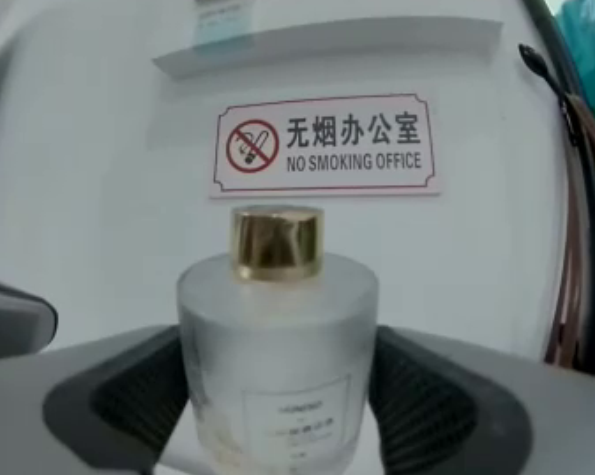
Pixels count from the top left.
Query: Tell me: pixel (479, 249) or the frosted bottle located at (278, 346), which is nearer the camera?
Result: The frosted bottle located at (278, 346) is closer.
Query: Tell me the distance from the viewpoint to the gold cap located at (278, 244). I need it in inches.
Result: Close to 2.8 in.
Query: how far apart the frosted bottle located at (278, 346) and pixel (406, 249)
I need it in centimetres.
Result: My estimate is 23.5 cm.
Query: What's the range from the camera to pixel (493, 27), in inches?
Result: That's 7.9 in.
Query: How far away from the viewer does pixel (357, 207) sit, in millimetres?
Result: Close to 272 mm.
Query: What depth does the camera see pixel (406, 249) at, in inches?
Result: Looks like 10.4 in.
